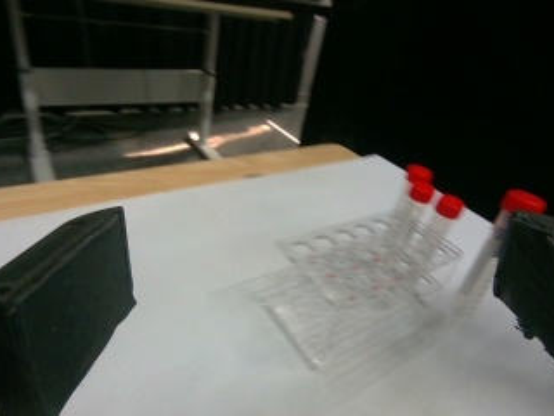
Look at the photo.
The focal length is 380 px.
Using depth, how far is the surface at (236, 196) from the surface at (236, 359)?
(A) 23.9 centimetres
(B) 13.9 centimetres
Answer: (A)
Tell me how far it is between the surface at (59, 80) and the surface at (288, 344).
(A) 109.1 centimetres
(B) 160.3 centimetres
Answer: (B)
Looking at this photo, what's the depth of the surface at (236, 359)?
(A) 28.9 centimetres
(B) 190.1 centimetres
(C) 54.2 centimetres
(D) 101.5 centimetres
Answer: (A)
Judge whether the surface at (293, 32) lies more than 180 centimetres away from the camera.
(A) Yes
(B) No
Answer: (A)
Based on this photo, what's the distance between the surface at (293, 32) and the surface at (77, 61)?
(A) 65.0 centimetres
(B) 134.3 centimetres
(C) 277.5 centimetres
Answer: (B)
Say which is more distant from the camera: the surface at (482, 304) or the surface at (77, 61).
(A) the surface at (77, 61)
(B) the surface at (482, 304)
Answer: (A)
